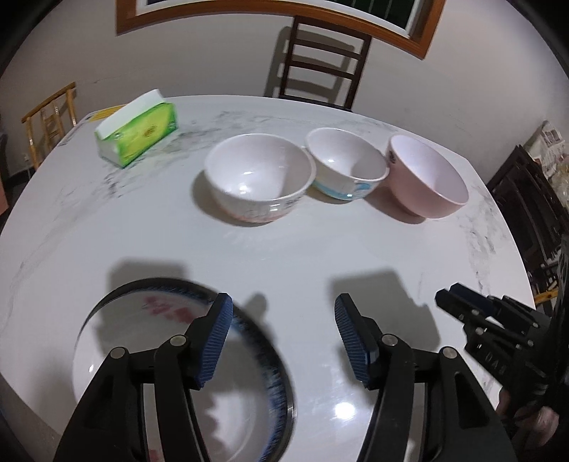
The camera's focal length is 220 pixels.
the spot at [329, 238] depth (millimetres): 253
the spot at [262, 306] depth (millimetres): 199
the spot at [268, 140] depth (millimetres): 248
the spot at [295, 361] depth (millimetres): 175
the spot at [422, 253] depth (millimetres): 265
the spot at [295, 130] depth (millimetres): 377
